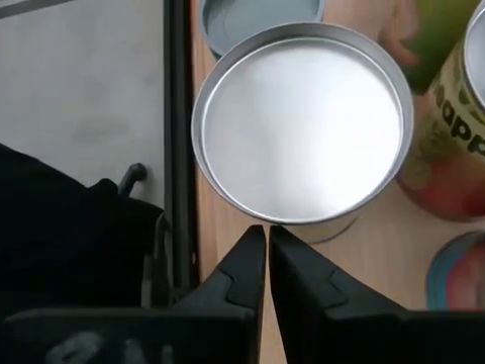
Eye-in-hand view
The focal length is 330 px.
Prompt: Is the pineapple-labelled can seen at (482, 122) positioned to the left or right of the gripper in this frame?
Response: right

